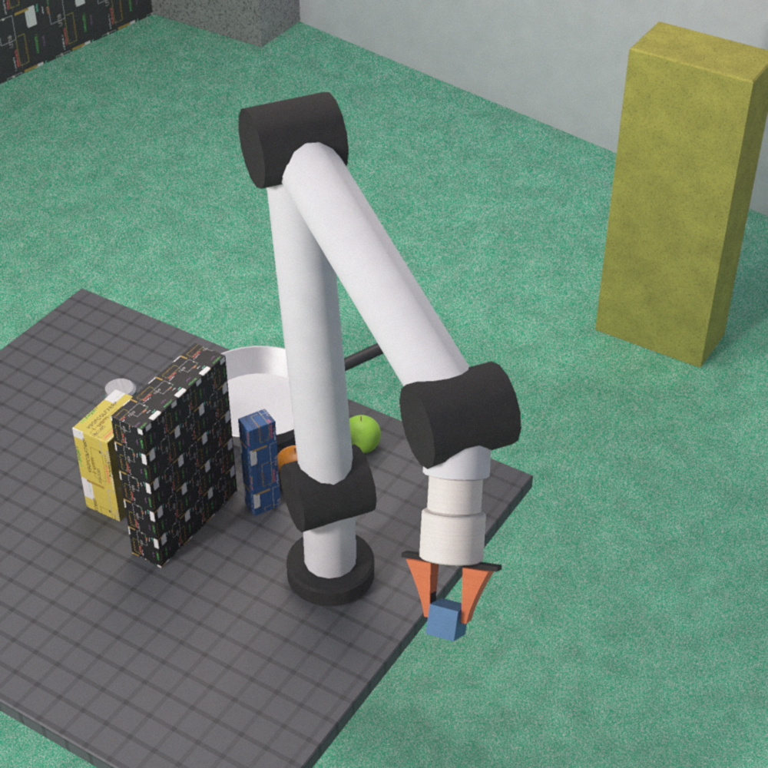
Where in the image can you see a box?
[259,461]

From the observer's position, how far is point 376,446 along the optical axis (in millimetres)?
2435

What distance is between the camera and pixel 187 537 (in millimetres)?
2261

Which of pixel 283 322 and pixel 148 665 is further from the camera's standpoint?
pixel 148 665

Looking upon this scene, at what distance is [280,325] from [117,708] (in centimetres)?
192.6

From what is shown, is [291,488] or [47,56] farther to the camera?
[47,56]

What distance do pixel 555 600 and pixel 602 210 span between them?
1529 millimetres

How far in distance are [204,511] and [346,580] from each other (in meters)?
0.271

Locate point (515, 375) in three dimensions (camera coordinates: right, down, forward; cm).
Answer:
(33.4, -2.0, 369.4)

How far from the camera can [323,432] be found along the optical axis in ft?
6.569

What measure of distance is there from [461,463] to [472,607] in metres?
0.177

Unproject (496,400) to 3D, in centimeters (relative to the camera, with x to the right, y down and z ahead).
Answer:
(12.8, 1.9, 166.1)

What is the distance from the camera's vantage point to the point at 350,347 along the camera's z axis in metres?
3.780

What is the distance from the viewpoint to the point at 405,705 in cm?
291.2

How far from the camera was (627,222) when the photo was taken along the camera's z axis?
11.756 feet

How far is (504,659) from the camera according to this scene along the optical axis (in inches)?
118.18

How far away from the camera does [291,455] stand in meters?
2.323
